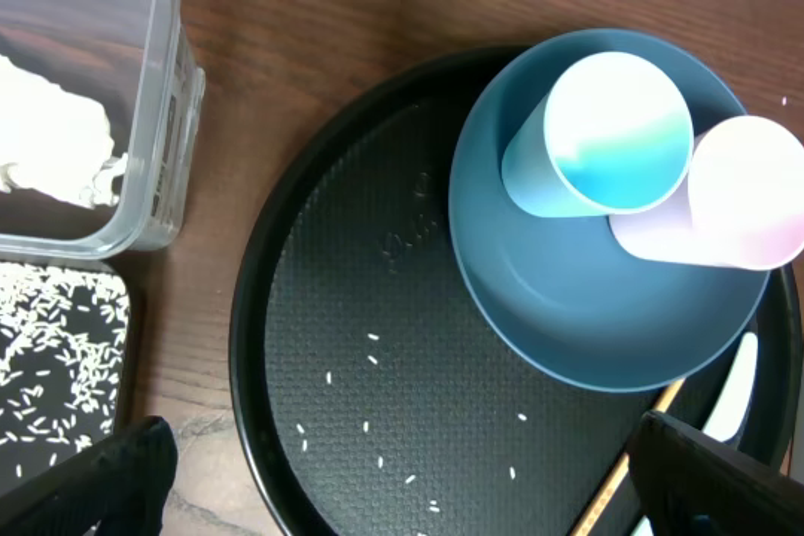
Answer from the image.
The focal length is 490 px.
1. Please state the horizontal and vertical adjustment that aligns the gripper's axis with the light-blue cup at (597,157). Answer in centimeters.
10.8 right and 1.0 up
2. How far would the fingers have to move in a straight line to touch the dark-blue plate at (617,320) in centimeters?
24.9
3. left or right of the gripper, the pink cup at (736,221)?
right
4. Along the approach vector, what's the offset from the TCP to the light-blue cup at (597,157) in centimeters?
19.9
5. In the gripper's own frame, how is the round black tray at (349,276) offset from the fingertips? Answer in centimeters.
3.2 left, 5.6 down and 18.2 forward
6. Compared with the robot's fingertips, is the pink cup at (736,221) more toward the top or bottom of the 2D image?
top
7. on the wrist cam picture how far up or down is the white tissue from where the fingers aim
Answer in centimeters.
2.5 up
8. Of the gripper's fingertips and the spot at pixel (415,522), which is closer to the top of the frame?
the gripper's fingertips
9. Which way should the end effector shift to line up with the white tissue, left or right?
left
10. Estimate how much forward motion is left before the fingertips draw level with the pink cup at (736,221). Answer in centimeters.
15.1
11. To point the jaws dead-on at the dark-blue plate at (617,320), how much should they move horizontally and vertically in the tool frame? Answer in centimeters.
13.5 right and 9.1 down
